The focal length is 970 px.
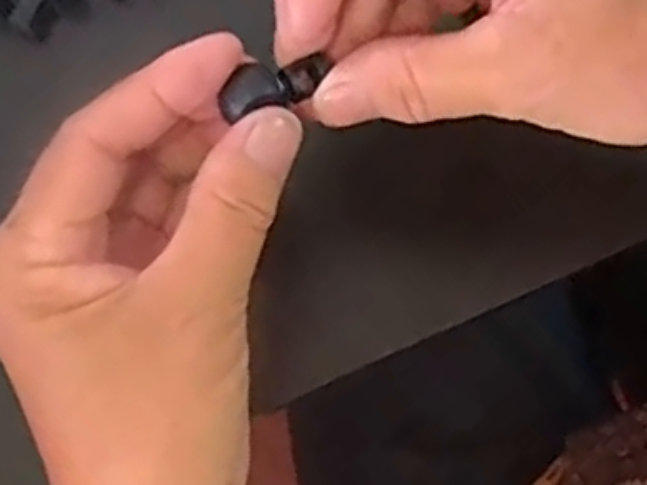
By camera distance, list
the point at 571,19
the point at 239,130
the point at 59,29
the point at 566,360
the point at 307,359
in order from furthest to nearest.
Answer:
the point at 566,360 > the point at 307,359 > the point at 59,29 > the point at 239,130 > the point at 571,19

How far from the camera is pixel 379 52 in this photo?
241mm

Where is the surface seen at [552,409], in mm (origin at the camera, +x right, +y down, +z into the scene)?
(112, 81, 469)

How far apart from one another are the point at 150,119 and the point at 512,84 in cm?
8.8

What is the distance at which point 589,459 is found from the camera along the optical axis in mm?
401

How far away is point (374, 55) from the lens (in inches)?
9.51

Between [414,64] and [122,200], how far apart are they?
89 mm

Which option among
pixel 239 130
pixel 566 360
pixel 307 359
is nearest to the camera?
pixel 239 130

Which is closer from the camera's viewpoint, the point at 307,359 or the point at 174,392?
the point at 174,392

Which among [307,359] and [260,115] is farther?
[307,359]

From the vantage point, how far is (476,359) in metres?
0.46

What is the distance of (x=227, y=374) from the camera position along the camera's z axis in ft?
0.78

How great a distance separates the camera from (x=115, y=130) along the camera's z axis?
23.9 centimetres

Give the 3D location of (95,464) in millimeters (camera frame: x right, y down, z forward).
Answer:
(-53, 52, 229)

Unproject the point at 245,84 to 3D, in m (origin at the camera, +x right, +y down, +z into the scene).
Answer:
(-0.020, -0.040, 0.247)

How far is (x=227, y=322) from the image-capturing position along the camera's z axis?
0.24m

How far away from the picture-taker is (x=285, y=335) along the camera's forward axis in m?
0.41

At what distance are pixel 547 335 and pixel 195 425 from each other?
287 millimetres

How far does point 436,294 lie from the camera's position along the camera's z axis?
40.2 cm

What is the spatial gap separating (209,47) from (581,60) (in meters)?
0.09

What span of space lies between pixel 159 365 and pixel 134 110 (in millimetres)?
62

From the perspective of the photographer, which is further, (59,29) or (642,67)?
(59,29)

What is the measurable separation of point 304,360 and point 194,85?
194mm
